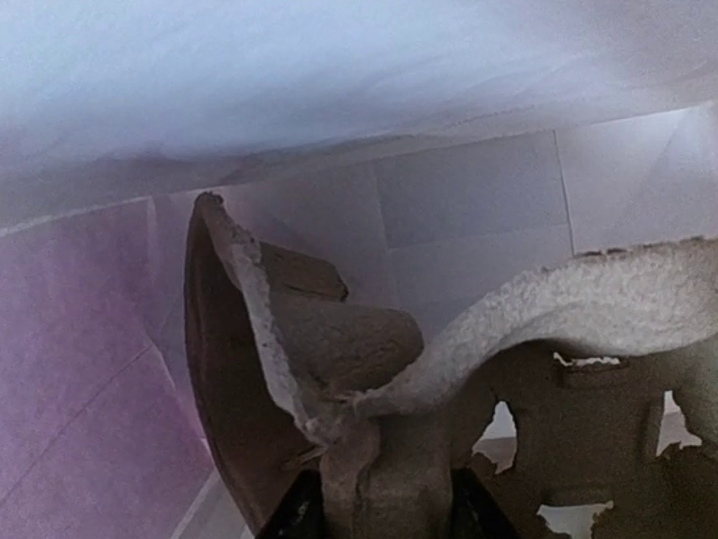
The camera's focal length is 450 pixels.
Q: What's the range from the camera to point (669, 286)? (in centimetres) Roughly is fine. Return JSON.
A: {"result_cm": 6}
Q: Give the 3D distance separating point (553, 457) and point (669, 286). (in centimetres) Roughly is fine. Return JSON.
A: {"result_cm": 6}
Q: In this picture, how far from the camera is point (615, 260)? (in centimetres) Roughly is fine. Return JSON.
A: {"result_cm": 7}
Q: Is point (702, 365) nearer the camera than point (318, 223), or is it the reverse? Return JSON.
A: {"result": "point (702, 365)"}
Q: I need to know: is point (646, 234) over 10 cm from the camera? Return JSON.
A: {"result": true}
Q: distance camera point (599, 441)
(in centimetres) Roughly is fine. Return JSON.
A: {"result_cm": 10}
